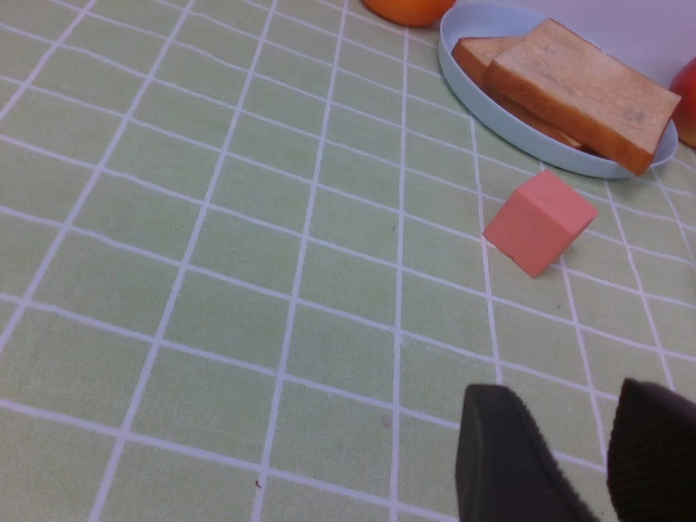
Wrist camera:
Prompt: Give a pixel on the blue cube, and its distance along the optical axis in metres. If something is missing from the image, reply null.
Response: null

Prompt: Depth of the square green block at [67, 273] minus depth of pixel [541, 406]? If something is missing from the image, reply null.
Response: null

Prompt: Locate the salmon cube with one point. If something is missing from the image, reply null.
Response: [539, 222]

